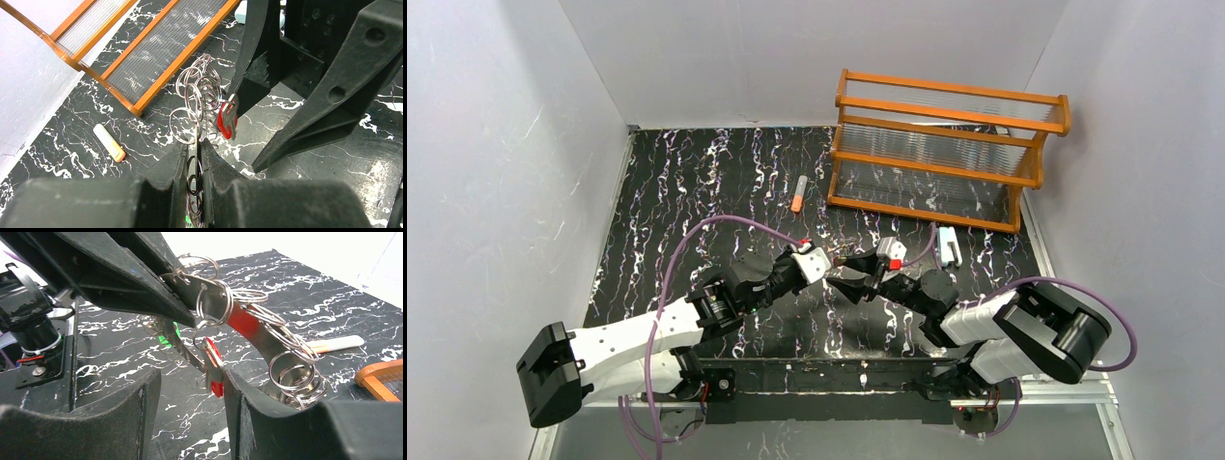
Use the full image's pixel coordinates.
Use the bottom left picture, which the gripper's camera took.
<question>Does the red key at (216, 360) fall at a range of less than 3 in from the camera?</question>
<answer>No</answer>
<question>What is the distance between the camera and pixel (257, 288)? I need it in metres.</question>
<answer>Close to 0.568 m.</answer>
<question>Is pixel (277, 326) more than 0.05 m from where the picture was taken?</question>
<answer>Yes</answer>
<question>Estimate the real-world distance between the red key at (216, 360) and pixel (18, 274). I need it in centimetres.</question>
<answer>I'd say 36.2 cm.</answer>
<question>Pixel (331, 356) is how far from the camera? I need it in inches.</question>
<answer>Somewhere near 14.5 in.</answer>
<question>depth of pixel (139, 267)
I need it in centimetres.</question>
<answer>It's 11.3 cm away.</answer>
